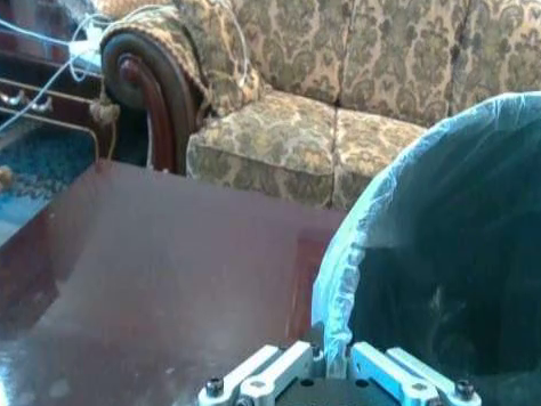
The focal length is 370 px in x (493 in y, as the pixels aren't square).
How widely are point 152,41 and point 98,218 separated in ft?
2.204

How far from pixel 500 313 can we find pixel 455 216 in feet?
0.280

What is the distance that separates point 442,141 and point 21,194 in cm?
187.9

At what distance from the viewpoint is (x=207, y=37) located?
142.0cm

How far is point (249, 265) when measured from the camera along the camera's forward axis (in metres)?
0.716

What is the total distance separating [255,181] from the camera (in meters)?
1.321

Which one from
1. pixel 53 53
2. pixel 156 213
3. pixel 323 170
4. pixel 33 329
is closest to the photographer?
pixel 33 329

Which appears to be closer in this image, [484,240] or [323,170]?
[484,240]

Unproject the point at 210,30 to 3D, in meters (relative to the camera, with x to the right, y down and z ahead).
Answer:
(-0.220, -0.488, 1.424)

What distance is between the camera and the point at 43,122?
155.3cm

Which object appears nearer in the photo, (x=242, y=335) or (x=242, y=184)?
(x=242, y=335)

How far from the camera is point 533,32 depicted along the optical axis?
5.154 feet

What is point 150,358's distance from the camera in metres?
0.531

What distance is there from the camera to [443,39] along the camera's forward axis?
166.0 cm

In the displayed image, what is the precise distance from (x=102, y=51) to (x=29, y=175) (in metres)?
0.774

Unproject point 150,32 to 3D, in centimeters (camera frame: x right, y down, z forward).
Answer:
(-40.4, -43.5, 130.7)

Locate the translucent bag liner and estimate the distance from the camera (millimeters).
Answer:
(349,267), 187 millimeters

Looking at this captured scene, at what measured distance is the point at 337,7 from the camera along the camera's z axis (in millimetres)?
1704
